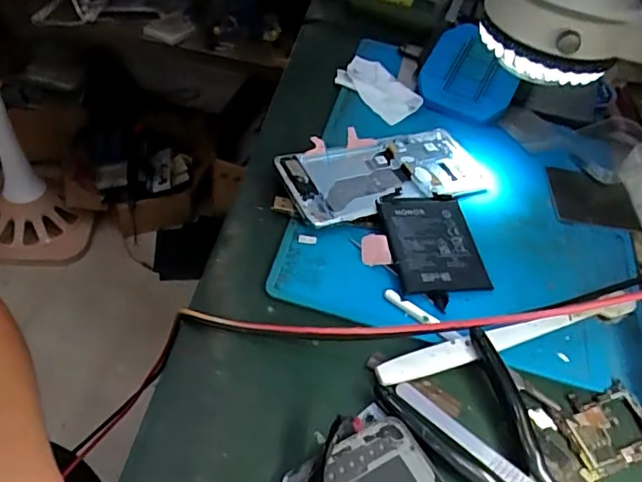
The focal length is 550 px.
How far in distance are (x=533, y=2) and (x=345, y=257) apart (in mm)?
185

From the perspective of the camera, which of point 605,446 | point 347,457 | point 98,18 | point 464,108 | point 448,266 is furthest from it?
point 98,18

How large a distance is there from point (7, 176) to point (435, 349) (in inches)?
44.53

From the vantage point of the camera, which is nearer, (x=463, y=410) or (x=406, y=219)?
(x=463, y=410)

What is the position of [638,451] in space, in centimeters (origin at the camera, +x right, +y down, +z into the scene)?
(17.5, 11.6, 31.0)

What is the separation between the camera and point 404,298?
1.152ft

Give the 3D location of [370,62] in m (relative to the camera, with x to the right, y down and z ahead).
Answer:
(0.046, -0.166, 0.511)

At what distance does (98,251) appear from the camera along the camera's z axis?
121.7 centimetres

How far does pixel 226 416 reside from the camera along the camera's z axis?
0.290 meters

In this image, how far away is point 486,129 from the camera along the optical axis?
1.597ft

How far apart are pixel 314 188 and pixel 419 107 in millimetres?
151

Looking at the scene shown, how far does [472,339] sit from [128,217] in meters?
1.037

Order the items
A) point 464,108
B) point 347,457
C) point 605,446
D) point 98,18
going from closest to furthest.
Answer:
point 347,457 < point 605,446 < point 464,108 < point 98,18

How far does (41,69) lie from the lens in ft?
4.208

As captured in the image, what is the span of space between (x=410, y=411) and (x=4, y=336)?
243mm

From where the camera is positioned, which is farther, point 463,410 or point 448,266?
point 448,266

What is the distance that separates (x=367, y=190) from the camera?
1.330 ft

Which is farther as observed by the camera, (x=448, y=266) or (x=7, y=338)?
(x=448, y=266)

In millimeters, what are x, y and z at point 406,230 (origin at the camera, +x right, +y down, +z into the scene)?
(58, -7, 379)

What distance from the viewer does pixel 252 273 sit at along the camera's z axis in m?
0.350

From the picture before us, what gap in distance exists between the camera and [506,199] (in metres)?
0.425

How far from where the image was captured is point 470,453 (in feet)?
0.963
